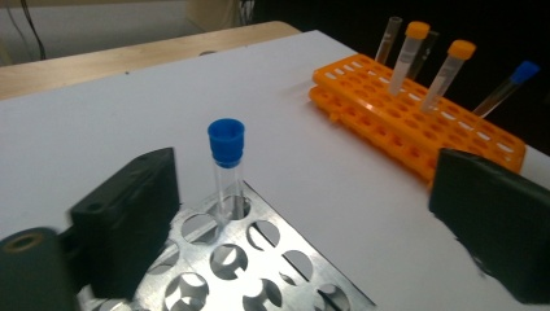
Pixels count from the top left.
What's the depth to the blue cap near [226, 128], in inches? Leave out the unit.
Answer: 5.1
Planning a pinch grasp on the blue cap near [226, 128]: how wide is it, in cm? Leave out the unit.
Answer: 1.4
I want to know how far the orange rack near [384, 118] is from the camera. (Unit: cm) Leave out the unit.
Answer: 31.0
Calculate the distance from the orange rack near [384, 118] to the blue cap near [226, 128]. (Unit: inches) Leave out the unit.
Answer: 9.2
